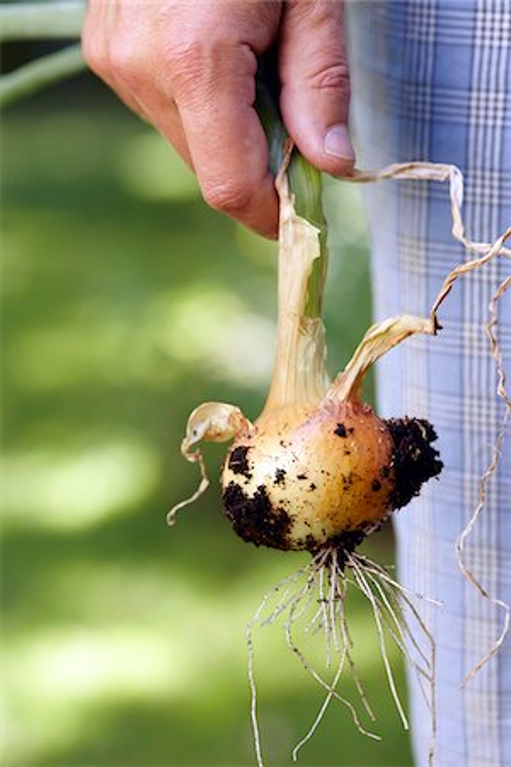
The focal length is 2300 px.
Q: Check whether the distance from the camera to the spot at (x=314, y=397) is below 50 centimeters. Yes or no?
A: No
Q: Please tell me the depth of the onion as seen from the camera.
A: 72.5 centimeters
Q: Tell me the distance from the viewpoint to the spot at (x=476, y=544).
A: 82.1 centimeters
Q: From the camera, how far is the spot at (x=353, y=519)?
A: 72.6 centimeters
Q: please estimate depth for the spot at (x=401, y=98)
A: 80.0 centimeters
